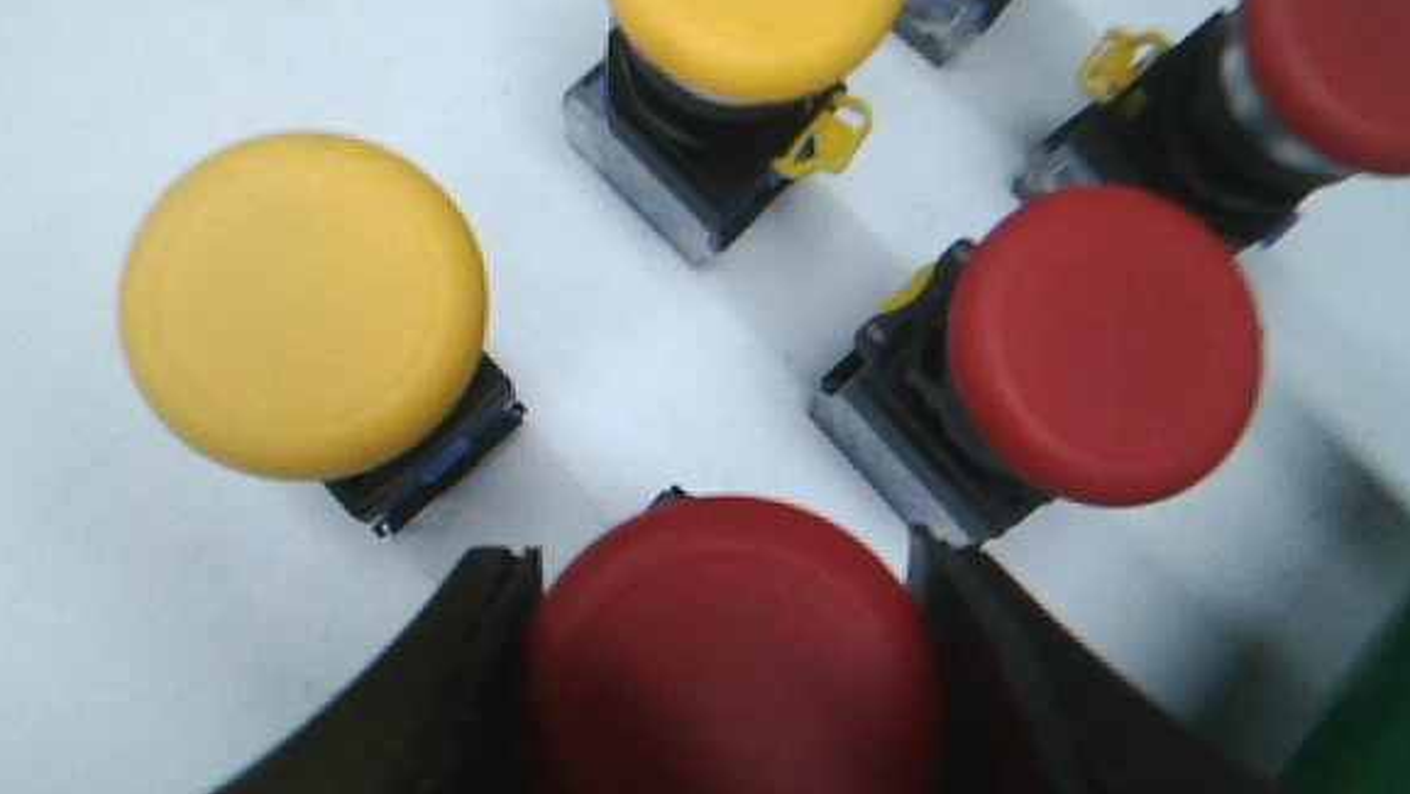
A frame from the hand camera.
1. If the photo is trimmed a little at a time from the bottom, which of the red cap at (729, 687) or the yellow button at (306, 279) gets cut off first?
The red cap
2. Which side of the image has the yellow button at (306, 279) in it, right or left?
Left
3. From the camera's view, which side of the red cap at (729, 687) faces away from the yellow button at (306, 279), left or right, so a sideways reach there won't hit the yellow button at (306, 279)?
Right
